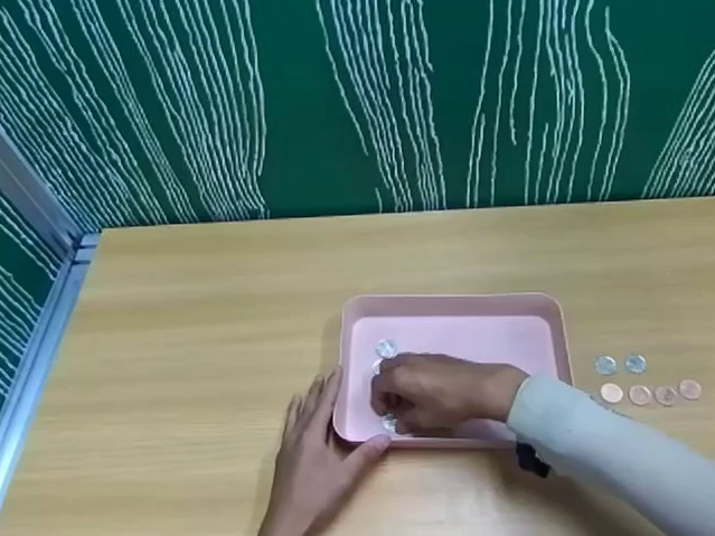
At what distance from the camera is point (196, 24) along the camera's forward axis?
0.639m

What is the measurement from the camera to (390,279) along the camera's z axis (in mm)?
795

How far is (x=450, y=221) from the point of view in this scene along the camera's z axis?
2.829 feet

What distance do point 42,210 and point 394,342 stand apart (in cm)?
55.4

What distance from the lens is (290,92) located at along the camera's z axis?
0.709 metres

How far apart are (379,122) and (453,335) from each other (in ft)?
0.933

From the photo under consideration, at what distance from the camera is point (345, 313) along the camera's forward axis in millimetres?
764

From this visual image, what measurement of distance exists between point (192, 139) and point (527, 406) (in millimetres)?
533

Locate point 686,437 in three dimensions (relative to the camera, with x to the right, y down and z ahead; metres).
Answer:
(0.370, 0.190, 0.655)

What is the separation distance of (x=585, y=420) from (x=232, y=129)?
54.0 centimetres

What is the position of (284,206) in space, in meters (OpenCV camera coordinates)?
(-0.109, -0.093, 0.894)

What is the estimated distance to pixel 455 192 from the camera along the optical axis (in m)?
0.858

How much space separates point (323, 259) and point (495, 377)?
33.9cm

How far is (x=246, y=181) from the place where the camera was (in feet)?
2.783

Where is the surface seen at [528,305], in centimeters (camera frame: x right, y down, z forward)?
(21.6, 4.7, 73.9)

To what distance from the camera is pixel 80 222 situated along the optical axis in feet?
3.044

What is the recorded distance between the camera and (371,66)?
67.6cm
